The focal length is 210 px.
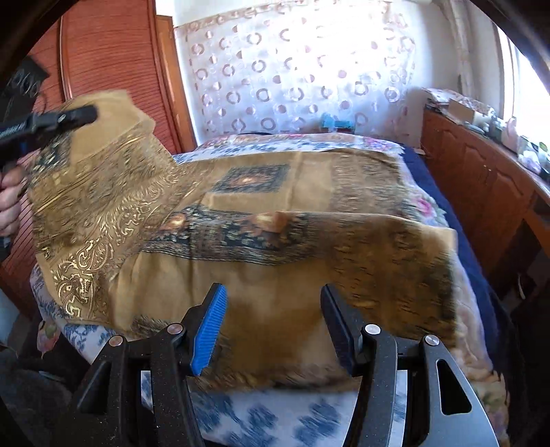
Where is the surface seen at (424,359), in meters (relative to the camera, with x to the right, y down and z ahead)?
(0.053, 0.045, 0.051)

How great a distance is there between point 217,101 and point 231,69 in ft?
1.45

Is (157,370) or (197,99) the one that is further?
(197,99)

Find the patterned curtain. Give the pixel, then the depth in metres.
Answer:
[292, 76], 1.822 metres

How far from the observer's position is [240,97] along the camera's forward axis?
207.5 cm

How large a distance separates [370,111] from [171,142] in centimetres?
196.1

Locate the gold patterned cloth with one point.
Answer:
(275,241)

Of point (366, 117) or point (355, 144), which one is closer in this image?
point (355, 144)

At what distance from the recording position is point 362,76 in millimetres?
1622

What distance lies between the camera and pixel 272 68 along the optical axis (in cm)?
180.1

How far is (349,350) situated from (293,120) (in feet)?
8.06

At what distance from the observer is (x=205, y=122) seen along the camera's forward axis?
92.58 inches

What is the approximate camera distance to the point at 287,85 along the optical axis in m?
1.90

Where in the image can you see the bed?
(275, 409)

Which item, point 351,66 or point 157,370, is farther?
point 351,66

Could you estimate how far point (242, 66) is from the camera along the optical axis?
1.84 m

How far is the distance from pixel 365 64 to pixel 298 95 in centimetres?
82.8

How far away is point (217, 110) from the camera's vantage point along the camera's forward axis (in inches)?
87.11

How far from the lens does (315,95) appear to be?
190.6cm

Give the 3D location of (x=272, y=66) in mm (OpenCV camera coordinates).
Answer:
(-15, -1804, 1791)
